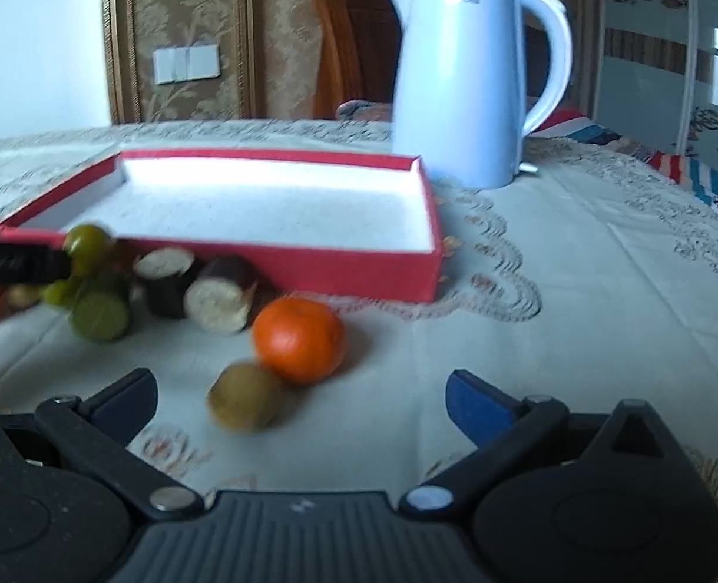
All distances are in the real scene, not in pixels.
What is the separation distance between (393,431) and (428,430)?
1.5 centimetres

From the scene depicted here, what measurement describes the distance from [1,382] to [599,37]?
387.5 cm

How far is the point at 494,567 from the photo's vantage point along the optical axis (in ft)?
0.148

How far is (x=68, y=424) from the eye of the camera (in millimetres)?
70

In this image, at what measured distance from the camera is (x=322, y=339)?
18.7cm

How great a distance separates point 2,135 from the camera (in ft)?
2.590

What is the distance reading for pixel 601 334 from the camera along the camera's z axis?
240 millimetres

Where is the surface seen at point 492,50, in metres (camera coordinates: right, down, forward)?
(0.144, -0.240, 0.386)

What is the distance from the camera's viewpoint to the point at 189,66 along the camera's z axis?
3.156 ft

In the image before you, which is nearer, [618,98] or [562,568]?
[562,568]

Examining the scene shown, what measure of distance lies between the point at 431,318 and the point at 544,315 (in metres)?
0.074

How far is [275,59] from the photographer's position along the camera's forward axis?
1.167 m

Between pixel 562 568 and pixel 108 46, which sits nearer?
pixel 562 568

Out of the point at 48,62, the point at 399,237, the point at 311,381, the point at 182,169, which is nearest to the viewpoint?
the point at 311,381

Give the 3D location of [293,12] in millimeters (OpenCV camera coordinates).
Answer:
(-175, -844, 1128)

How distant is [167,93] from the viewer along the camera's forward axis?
0.960 metres

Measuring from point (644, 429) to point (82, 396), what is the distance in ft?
0.702

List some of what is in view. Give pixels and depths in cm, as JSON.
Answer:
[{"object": "brown kiwi", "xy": [244, 396], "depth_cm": 16.3}]
